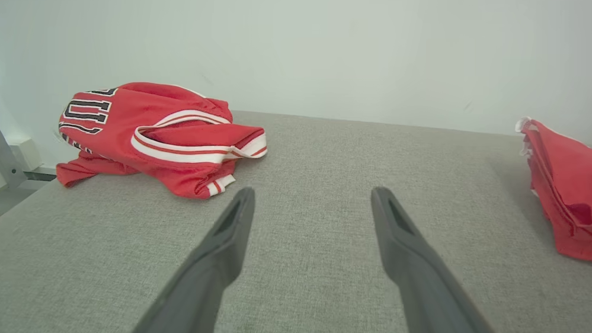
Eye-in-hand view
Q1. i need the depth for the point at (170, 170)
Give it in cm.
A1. 29.4 cm

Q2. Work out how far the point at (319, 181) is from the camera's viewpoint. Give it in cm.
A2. 30.9 cm

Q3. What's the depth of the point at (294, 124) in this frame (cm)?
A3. 46.3 cm

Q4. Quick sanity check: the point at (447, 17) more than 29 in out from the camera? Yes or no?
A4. No

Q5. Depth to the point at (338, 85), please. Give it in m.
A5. 0.641 m

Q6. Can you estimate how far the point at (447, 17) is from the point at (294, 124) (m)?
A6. 0.380 m

